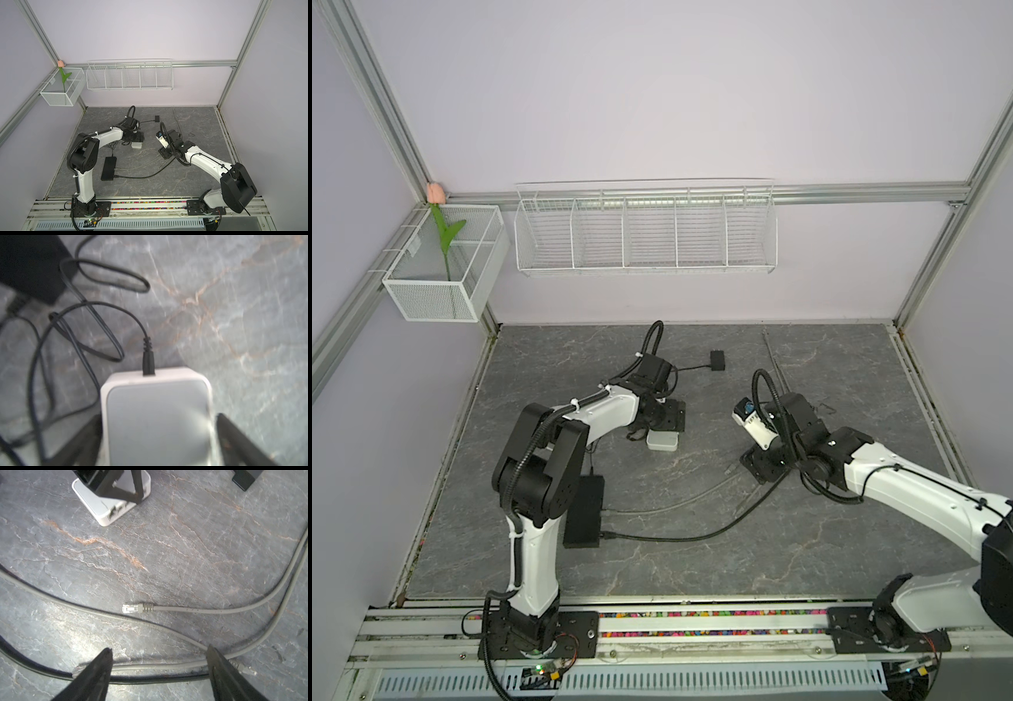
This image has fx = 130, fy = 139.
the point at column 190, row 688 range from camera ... 7.4 inches
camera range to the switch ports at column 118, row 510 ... 7.7 inches
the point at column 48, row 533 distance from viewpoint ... 8.0 inches
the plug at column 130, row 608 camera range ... 7.3 inches
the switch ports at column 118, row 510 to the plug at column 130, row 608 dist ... 5.5 inches
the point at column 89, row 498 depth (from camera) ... 7.2 inches
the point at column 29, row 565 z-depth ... 7.7 inches
